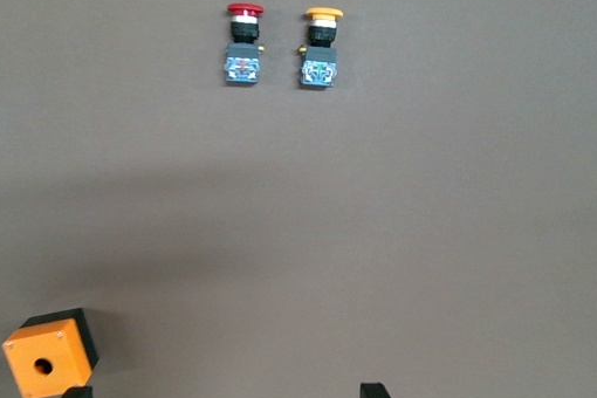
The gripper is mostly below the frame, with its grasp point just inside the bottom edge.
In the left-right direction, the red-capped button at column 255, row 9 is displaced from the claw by 1.3 cm right.
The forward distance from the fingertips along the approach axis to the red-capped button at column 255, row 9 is 32.3 cm.
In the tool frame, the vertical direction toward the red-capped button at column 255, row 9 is up.
